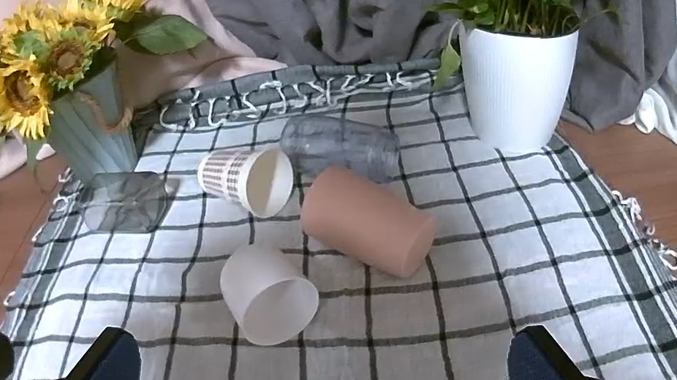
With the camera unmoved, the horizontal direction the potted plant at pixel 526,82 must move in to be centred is left.
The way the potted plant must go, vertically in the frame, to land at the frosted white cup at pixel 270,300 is down.
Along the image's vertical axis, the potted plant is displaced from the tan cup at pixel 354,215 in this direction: up.
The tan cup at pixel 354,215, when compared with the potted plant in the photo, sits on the left.
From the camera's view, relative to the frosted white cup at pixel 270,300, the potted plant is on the right.
